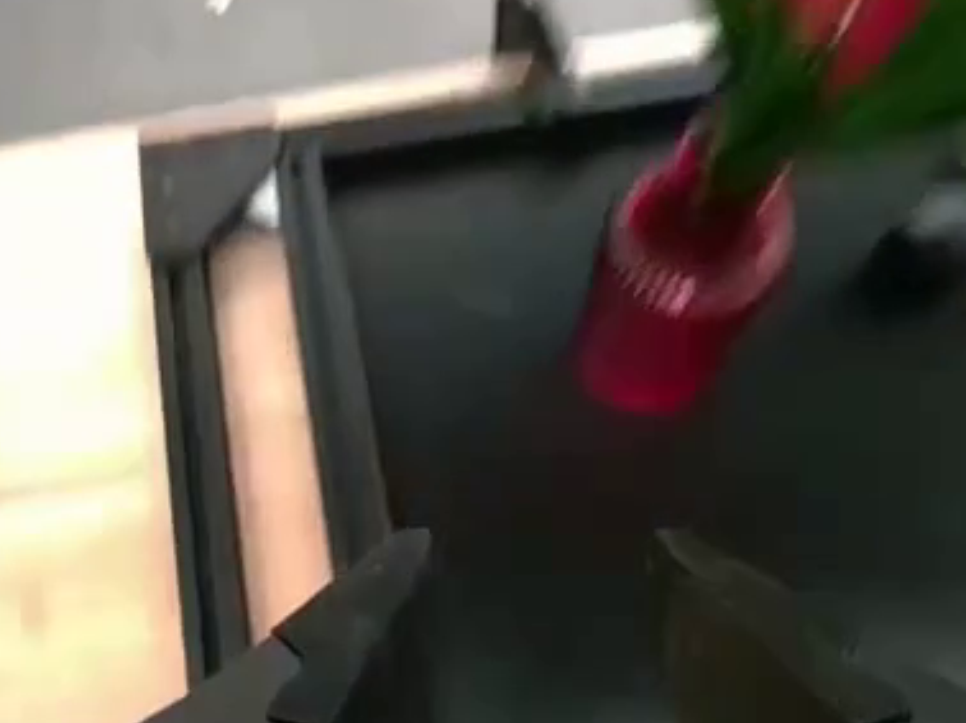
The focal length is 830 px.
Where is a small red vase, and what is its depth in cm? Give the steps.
Position in the image: (693, 254)
Endpoints: (605, 241), (749, 313)
Size in pixels = √((749 - 605)² + (313 - 241)²) = 161 px
Actual size ≈ 5.2 cm
Depth = focal length · actual size / size in pixels = 830 · 5.2 / 161 = 26.8 cm
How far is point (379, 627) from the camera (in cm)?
7.5
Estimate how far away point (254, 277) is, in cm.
35.0
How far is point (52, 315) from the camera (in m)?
0.350
